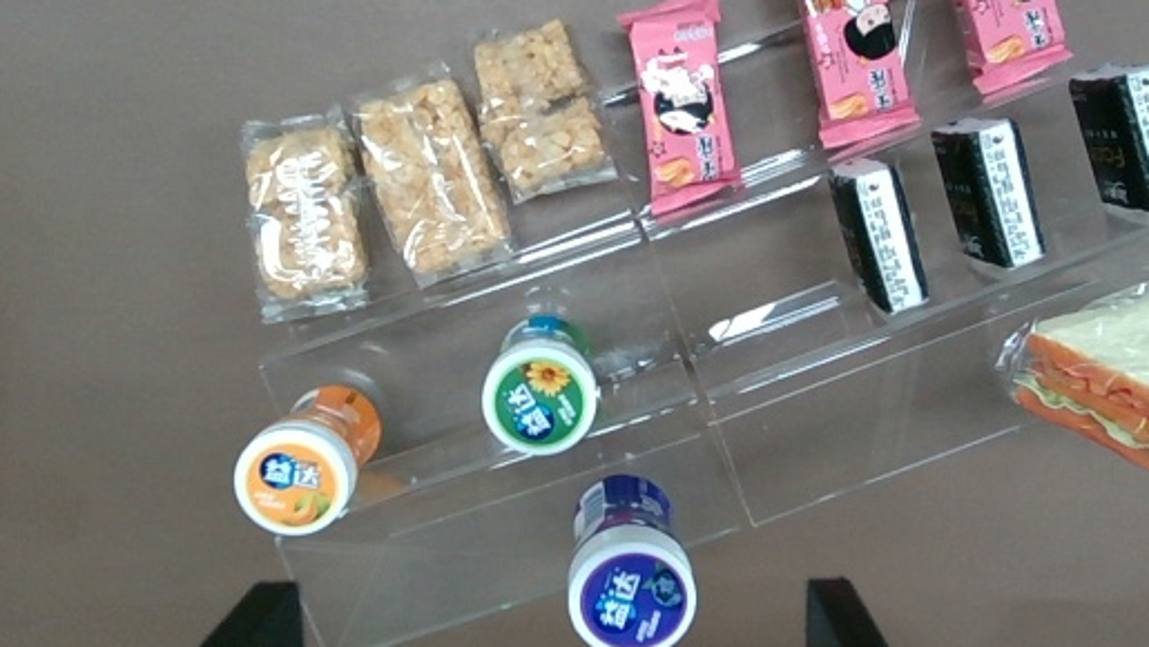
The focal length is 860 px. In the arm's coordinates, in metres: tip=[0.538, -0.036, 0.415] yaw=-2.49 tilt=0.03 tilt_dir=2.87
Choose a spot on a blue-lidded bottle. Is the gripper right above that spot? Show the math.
Blue-lidded bottle: at (630, 587)
Where the gripper would land: (591, 275)
Gap right in the picture ≈ 0.016 m
Gap up in the picture ≈ -0.104 m
Picture right, in the arm's axes = (cos(yaw), sin(yaw)) = (cos(-2.49), sin(-2.49)) = (-0.795, -0.606)
Picture up, in the arm's axes = (-sin(yaw), cos(yaw)) = (0.606, -0.795)
Move = gap right × picture right + gap up × picture up = 0.016 × (-0.795, -0.606) + (-0.104) × (0.606, -0.795) = (-0.076, 0.073) m
New position = tip + move = (0.538, -0.036) + (-0.076, 0.073) = (0.462, 0.037) m
Length of the move = √((-0.076)² + 0.073²) = 0.105 m
Lined up (within 0.02 m)? 0.105 ≥ 0.02, so no
